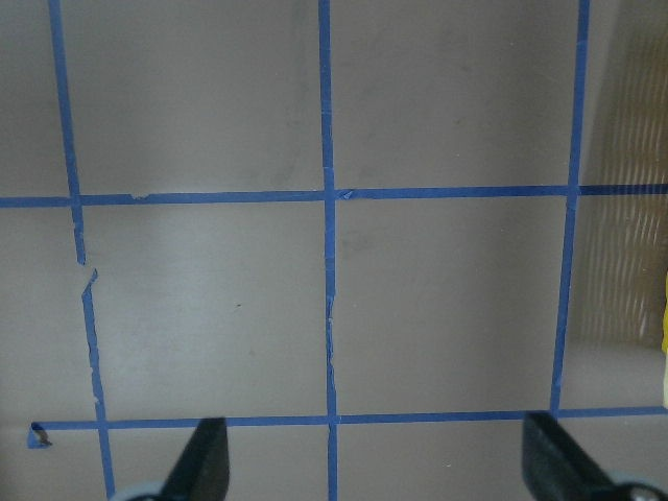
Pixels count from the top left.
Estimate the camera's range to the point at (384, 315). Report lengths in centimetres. Estimated at 49.7 cm.
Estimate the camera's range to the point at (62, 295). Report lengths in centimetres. Estimated at 48.6 cm.
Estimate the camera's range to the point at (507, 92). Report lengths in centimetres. Estimated at 45.3 cm.
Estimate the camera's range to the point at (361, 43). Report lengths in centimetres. Estimated at 44.1 cm.
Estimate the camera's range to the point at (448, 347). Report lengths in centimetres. Estimated at 50.5 cm.
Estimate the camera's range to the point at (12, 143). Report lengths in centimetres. Estimated at 45.4 cm.
